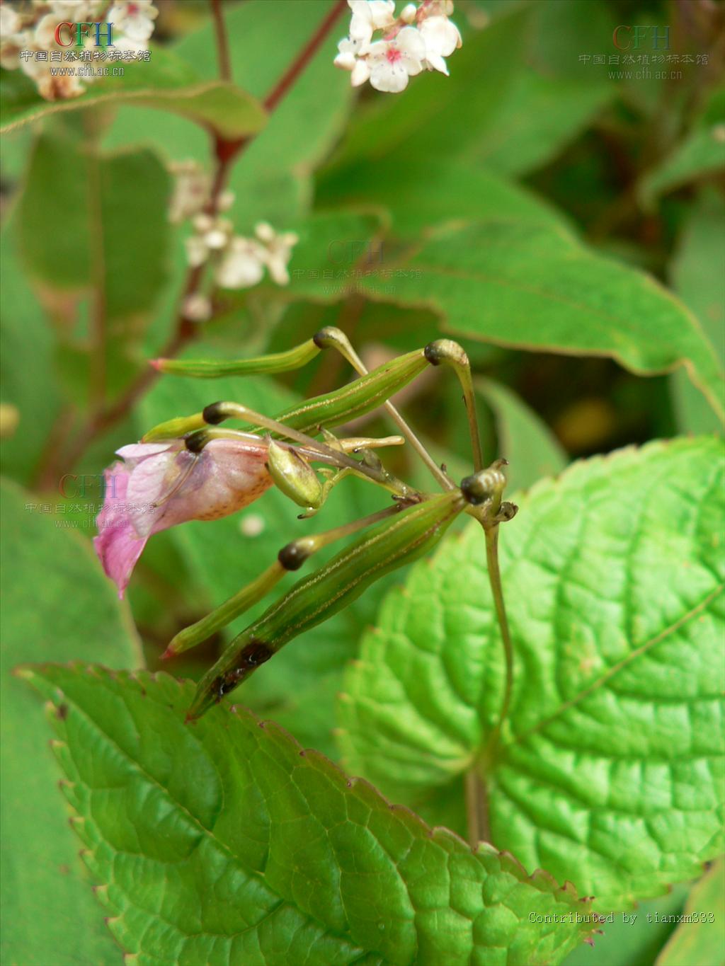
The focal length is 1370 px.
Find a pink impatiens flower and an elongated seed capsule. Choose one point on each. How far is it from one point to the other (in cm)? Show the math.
Pink impatiens flower: at (172, 494), depth ≈ 11.3 cm
Elongated seed capsule: at (317, 405), depth ≈ 11.7 cm
Offset in the image plane ≈ 1.4 cm
Depth offset = 11.7 − 11.3 = 0.4 cm
Straight-line distance = √(offset in the image plane² + depth offset²) = √(1.4² + 0.4²) = 1.5 cm
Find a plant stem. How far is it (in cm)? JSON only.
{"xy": [495, 734], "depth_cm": 13.9}
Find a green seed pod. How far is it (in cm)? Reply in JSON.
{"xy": [330, 592], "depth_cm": 11.1}
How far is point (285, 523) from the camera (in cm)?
16.8
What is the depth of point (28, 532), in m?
0.166
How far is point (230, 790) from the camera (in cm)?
12.1
